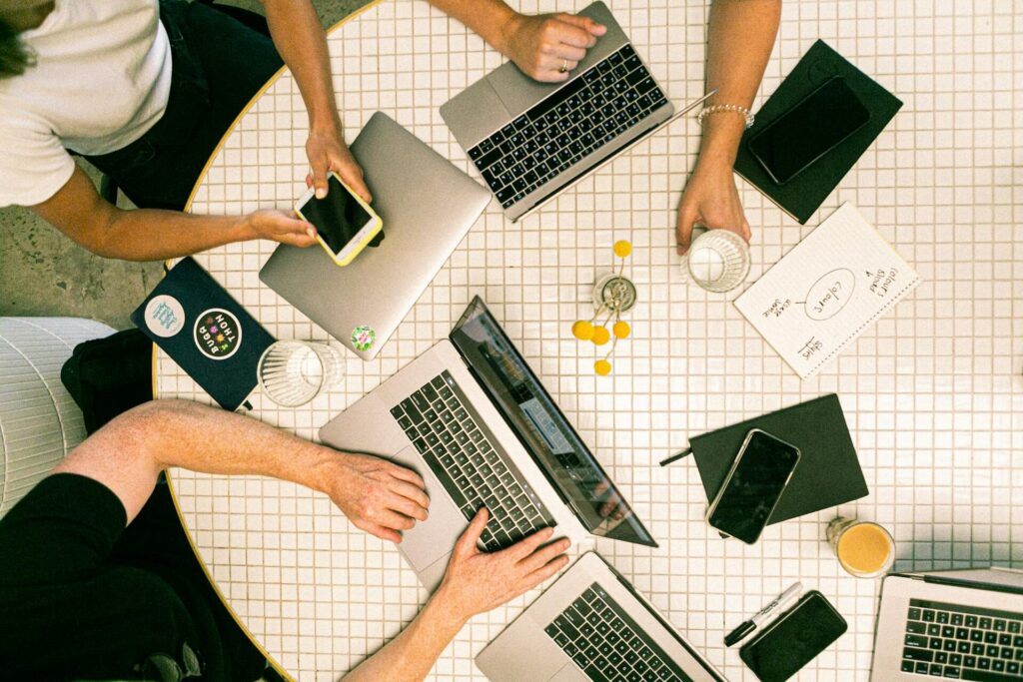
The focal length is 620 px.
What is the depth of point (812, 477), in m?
1.08
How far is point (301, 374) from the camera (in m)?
1.15
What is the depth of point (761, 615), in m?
1.09
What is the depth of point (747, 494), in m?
1.07
